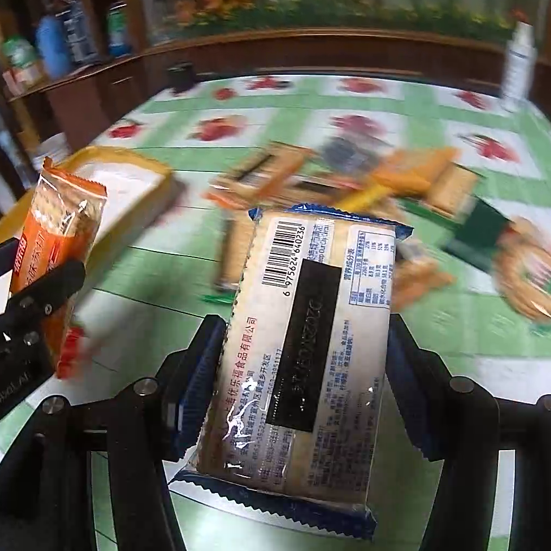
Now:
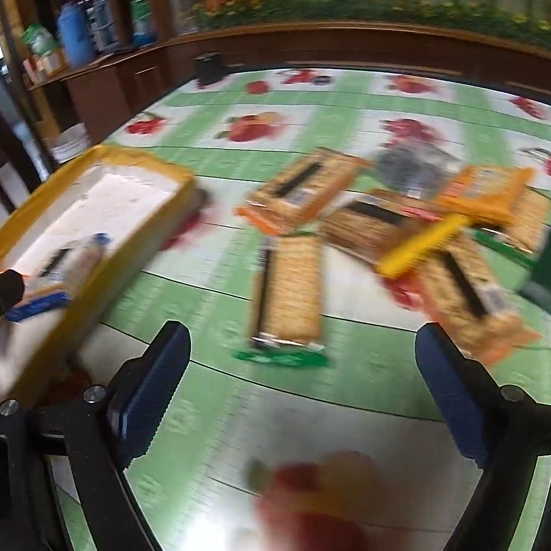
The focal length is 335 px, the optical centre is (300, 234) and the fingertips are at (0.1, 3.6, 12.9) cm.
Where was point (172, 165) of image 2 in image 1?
[153, 161]
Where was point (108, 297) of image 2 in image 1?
[100, 268]
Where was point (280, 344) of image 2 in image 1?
[236, 287]
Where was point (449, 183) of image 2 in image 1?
[381, 163]
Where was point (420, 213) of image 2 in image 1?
[350, 185]
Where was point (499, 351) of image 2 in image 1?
[418, 291]
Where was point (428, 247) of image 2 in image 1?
[352, 210]
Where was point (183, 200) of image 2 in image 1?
[163, 189]
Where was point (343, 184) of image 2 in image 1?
[292, 169]
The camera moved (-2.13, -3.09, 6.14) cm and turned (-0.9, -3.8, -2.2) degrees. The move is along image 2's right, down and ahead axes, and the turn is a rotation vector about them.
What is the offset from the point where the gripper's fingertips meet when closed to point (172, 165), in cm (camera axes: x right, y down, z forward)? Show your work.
Match in image 1: (153, 161)
Lens distortion: too large to triangulate
Estimated depth: about 30.8 cm
Right of the camera: about -12.6 cm
Down from the camera: about -6.8 cm
From the fingertips = (right, down, depth) - fingertips = (-12.6, -6.8, 30.8) - (0.1, 3.6, 12.9) = (-12.7, -10.4, 17.9) cm
If I closed now, would that point be between the fingertips? no
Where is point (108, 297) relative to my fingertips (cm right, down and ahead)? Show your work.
Match in image 1: (100, 268)
Lens distortion: too large to triangulate
Estimated depth: about 23.1 cm
Right of the camera: about -15.3 cm
Down from the camera: about 5.0 cm
From the fingertips = (right, down, depth) - fingertips = (-15.3, 5.0, 23.1) - (0.1, 3.6, 12.9) = (-15.4, 1.4, 10.2) cm
If I closed now, would that point be between the fingertips? no
